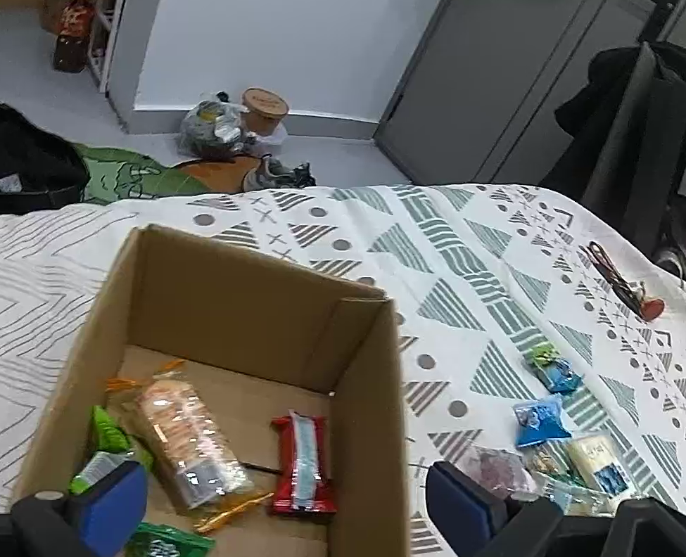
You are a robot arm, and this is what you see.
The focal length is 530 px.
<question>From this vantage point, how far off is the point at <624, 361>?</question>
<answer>From the viewpoint of this photo, the point at <624, 361> is 0.567 metres away.</answer>
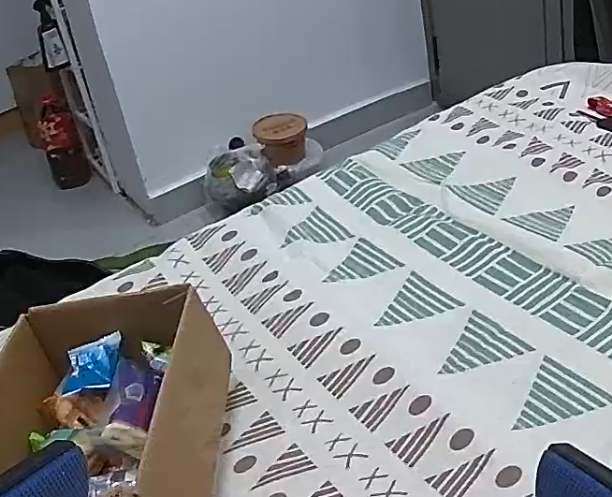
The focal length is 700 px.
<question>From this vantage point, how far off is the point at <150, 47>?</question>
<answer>From the viewpoint of this photo, the point at <150, 47> is 1.584 metres away.</answer>
